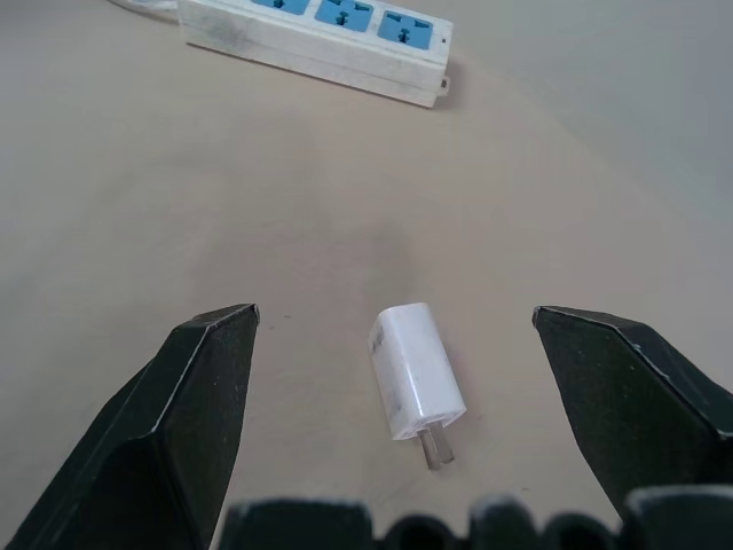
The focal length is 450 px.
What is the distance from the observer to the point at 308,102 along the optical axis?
0.988 ft

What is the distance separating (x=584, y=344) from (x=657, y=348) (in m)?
0.015

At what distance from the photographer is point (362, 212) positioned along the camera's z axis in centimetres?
26.4

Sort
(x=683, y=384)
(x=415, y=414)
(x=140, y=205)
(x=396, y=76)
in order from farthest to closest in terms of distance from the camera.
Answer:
(x=396, y=76) → (x=140, y=205) → (x=415, y=414) → (x=683, y=384)

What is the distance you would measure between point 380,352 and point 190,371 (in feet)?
0.472

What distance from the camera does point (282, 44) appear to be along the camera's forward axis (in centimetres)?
29.6

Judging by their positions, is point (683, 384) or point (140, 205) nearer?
point (683, 384)

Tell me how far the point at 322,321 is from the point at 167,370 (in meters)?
0.160

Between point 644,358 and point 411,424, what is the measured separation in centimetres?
12.6

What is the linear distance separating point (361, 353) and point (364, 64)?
0.640 feet

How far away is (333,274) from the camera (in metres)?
0.239

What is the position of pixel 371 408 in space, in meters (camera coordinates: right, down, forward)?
(0.005, 0.062, 0.208)

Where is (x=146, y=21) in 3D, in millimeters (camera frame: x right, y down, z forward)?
(-148, -173, 308)

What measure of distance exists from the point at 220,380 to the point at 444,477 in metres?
0.150

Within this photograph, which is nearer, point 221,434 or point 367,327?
point 221,434

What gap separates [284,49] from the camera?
0.983ft

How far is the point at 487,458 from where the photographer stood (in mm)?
200

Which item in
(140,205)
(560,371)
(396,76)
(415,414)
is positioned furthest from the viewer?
(396,76)

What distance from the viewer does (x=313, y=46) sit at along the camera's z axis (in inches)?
11.58

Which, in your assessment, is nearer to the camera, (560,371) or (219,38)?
(560,371)

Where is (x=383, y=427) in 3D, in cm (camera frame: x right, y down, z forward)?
(1.0, 7.0, 20.4)

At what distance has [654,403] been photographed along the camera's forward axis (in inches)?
2.58

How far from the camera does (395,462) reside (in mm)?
197
